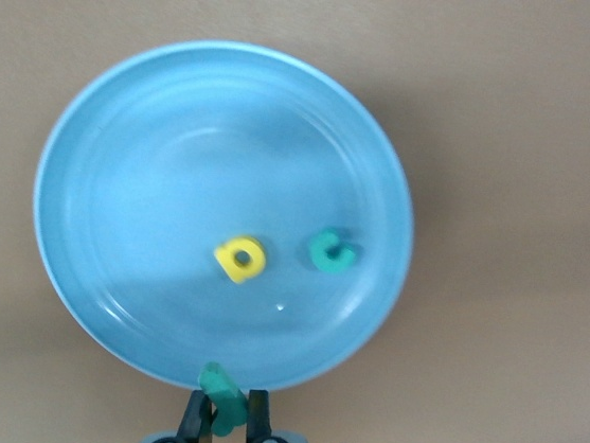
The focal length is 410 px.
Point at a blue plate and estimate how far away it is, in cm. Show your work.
Pixel: (202, 143)
Endpoints: (35, 215), (411, 215)
Span in the image = 411 - 35 = 376 px
Physical span ≈ 19.3 cm
Distance from the camera = focal length · physical span / span in the image = 410 · 19.3 / 376 = 21.0 cm
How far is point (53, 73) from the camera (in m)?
0.205
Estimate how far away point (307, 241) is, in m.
0.233
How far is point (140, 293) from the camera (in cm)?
25.0
